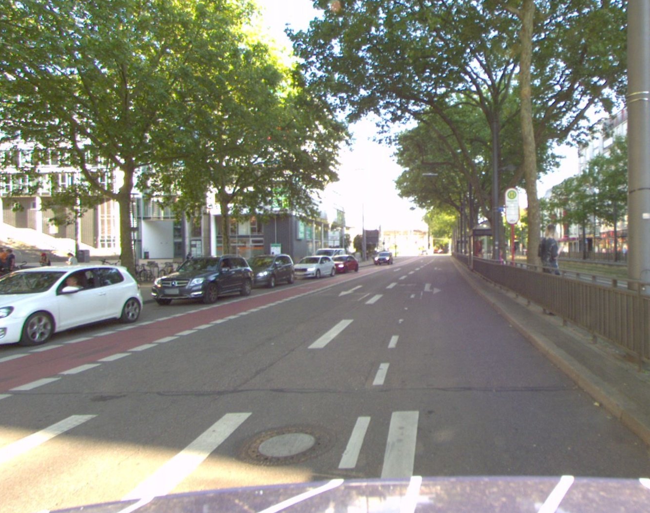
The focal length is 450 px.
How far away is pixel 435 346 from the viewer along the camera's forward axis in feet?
24.6

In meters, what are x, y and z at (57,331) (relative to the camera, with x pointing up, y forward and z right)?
(-1.45, 9.88, -4.97)

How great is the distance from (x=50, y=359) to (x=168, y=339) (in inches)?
75.3

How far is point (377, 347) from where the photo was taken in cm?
775

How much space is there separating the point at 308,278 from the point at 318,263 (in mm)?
1623

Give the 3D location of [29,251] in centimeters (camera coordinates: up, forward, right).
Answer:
(48, 5609, -3094)

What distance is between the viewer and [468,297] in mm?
14384

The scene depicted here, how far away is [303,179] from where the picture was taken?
1271 inches

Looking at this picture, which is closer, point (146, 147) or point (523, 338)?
point (523, 338)

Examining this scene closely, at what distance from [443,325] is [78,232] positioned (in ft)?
181

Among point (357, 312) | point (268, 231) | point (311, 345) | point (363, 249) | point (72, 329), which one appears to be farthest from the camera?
point (363, 249)

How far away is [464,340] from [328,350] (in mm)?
2468

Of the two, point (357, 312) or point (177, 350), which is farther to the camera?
point (357, 312)

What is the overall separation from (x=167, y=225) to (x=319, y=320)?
71005mm

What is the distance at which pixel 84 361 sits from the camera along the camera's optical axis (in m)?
8.46

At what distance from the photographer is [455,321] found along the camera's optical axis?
9.87m

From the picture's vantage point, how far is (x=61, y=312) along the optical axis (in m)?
9.97

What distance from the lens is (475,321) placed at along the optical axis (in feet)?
31.3

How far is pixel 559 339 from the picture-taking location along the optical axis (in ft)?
22.1

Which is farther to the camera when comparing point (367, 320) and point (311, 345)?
point (367, 320)

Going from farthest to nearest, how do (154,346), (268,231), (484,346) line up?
1. (268,231)
2. (154,346)
3. (484,346)

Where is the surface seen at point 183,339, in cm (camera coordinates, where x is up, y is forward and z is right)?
(-169, 988, -274)

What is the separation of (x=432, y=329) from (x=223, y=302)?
32.8 ft
